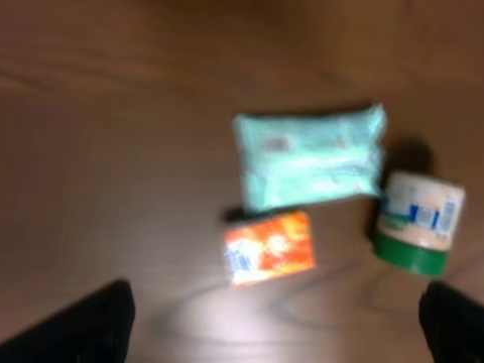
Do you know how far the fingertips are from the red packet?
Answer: 0.19 m.
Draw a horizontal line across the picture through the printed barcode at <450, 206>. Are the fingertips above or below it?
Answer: Below.
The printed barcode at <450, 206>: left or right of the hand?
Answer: Right.
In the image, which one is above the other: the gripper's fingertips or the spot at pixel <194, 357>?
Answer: The gripper's fingertips.
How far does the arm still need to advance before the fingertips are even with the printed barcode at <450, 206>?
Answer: 0.17 m.
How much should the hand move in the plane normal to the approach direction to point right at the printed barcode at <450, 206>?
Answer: Right 0.15 m / down 0.07 m.
